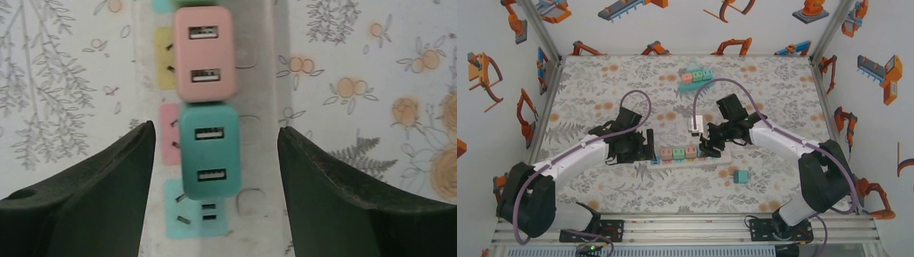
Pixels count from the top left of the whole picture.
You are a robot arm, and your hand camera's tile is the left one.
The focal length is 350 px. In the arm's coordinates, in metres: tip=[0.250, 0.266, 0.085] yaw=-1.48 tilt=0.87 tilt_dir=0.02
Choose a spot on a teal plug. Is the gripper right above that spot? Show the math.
Teal plug: pixel (211, 151)
Spot straight below the gripper: (215, 132)
Gap right in the picture ≈ -0.002 m
Gap up in the picture ≈ -0.008 m
Picture right, in the arm's axes = (cos(yaw), sin(yaw)) = (cos(-1.48), sin(-1.48)) = (0.091, -0.996)
Picture up, in the arm's axes = (-sin(yaw), cos(yaw)) = (0.996, 0.091)
Move = gap right × picture right + gap up × picture up = -0.002 × (0.091, -0.996) + (-0.008) × (0.996, 0.091) = (-0.008, 0.001) m
New position = tip + move = (0.250, 0.266) + (-0.008, 0.001) = (0.242, 0.267) m
Length of the move = √((-0.008)² + 0.001²) = 0.008 m
Lined up (within 0.02 m)? 0.008 < 0.02, so yes
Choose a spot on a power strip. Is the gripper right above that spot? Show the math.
Power strip: pixel (258, 54)
Spot straight below the gripper: (215, 132)
Gap right in the picture ≈ 0.027 m
Gap up in the picture ≈ 0.038 m
Picture right, in the arm's axes = (cos(yaw), sin(yaw)) = (cos(-1.48), sin(-1.48)) = (0.091, -0.996)
Picture up, in the arm's axes = (-sin(yaw), cos(yaw)) = (0.996, 0.091)
Move = gap right × picture right + gap up × picture up = 0.027 × (0.091, -0.996) + 0.038 × (0.996, 0.091) = (0.040, -0.023) m
New position = tip + move = (0.250, 0.266) + (0.040, -0.023) = (0.290, 0.243) m
Length of the move = √(0.040² + (-0.023)²) = 0.046 m
Lined up (within 0.02 m)? 0.046 ≥ 0.02, so no
